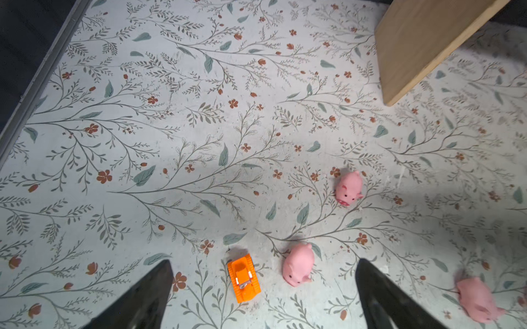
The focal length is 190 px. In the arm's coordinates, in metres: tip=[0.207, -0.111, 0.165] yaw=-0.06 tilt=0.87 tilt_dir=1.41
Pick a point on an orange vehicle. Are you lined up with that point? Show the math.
Orange vehicle: pixel (242, 272)
Going straight down, the gripper lands at: (249, 257)
Offset right in the image ~ -0.008 m
Offset up in the image ~ -0.013 m
Image right, in the arm's axes = (cos(yaw), sin(yaw)) = (cos(-0.06), sin(-0.06)) = (0.998, -0.060)
Image up, in the arm's axes = (-sin(yaw), cos(yaw)) = (0.060, 0.998)
Move = offset right * image right + offset up * image up = -0.008 * (0.998, -0.060) + (-0.013) * (0.060, 0.998) = (-0.009, -0.012) m
Goal = tip + move = (0.207, -0.111) + (-0.009, -0.012) = (0.198, -0.123) m
Distance to move = sqrt((-0.009)**2 + (-0.012)**2) = 0.015 m
Lined up (within 0.02 m)? 0.015 < 0.02, so yes
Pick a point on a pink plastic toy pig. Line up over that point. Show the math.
Pink plastic toy pig: pixel (299, 262)
Going straight down, the gripper lands at: (249, 257)
Offset right in the image ~ 0.058 m
Offset up in the image ~ -0.006 m
Image right, in the arm's axes = (cos(yaw), sin(yaw)) = (cos(-0.06), sin(-0.06)) = (0.998, -0.060)
Image up, in the arm's axes = (-sin(yaw), cos(yaw)) = (0.060, 0.998)
Move = offset right * image right + offset up * image up = 0.058 * (0.998, -0.060) + (-0.006) * (0.060, 0.998) = (0.058, -0.009) m
Goal = tip + move = (0.207, -0.111) + (0.058, -0.009) = (0.265, -0.120) m
Distance to move = sqrt(0.058**2 + (-0.009)**2) = 0.059 m
Lined up before moving (within 0.02 m)? 0.059 >= 0.02, so no
